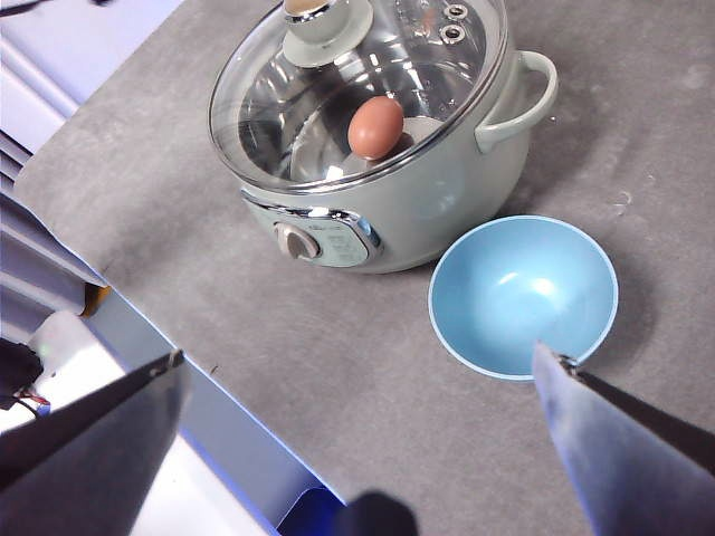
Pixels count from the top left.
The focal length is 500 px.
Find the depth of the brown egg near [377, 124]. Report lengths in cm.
41.6 cm
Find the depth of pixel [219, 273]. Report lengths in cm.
51.7 cm
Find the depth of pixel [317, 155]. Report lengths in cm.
48.8 cm
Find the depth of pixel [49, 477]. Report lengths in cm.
7.9 cm
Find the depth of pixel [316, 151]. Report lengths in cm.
48.8 cm
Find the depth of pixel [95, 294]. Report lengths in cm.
171.0 cm
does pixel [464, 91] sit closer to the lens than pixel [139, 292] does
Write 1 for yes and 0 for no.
1
